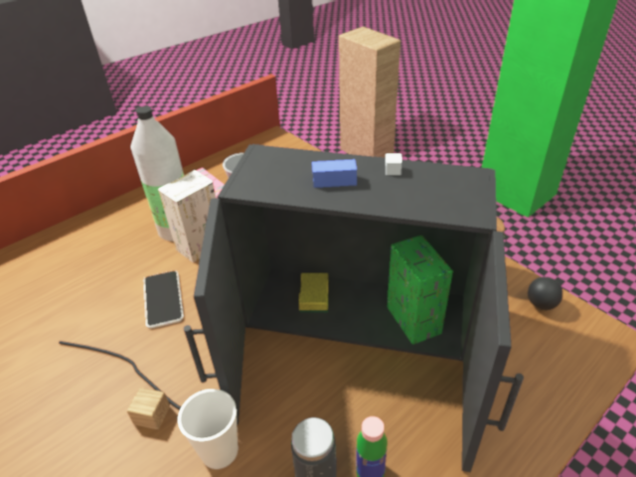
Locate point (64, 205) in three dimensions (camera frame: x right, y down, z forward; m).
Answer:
(-0.604, -0.079, 1.303)

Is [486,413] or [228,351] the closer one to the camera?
[486,413]

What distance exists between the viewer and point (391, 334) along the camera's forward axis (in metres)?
1.005

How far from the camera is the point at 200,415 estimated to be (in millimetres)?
833

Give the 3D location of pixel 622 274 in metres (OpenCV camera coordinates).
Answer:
(1.176, 0.140, 1.994)

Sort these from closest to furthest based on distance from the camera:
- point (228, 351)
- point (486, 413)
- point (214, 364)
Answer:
point (486, 413)
point (214, 364)
point (228, 351)

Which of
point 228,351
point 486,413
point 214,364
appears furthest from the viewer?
point 228,351

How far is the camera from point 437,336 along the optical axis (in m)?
0.996

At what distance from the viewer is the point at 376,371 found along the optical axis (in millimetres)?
956

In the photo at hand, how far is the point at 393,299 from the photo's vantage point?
1015 mm

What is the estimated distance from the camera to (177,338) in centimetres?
103.4

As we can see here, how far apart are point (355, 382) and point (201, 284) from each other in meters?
0.381

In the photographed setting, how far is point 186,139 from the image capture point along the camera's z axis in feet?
4.734

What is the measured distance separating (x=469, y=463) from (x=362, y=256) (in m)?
0.431

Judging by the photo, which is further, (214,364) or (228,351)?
(228,351)

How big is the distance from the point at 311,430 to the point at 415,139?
2.250 metres

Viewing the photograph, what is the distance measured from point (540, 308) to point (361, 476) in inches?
19.23

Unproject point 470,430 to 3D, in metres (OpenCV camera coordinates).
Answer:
(0.221, 0.279, 0.760)

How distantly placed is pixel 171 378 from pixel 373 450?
1.350ft

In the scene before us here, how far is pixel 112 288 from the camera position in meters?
1.142

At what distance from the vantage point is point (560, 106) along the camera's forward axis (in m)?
1.930

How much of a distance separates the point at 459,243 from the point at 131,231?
0.766 metres
